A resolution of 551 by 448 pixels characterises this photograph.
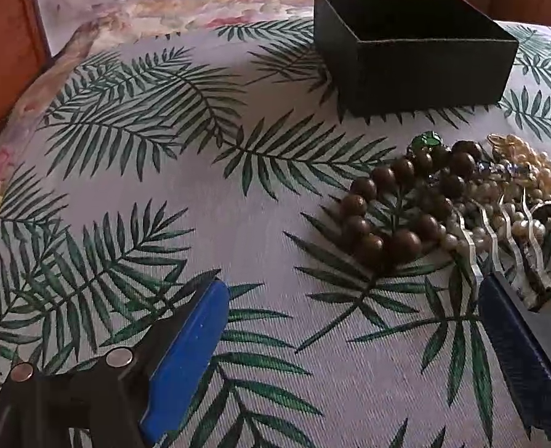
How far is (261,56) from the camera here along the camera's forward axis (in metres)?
0.307

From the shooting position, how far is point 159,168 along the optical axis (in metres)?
0.226

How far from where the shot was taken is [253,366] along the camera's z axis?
0.486ft

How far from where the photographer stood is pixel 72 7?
166.0 cm

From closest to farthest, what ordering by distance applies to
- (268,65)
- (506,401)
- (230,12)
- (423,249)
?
(506,401)
(423,249)
(268,65)
(230,12)

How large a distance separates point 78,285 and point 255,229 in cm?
10.0

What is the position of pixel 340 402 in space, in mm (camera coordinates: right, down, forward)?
(22, 70, 136)

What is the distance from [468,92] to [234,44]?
0.705 ft

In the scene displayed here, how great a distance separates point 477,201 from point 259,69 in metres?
0.204

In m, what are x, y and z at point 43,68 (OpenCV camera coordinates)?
(-0.774, -0.450, 0.976)

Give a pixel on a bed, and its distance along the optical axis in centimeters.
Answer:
(293, 376), 14.4 centimeters

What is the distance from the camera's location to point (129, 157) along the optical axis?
0.234 m

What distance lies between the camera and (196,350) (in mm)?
94

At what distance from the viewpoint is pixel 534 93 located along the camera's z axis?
256 millimetres

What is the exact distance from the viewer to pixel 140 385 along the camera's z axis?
0.074 metres

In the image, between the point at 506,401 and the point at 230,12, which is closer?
the point at 506,401

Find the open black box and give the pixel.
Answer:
(410, 48)

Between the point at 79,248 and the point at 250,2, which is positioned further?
the point at 250,2

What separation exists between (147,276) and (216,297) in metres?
0.080
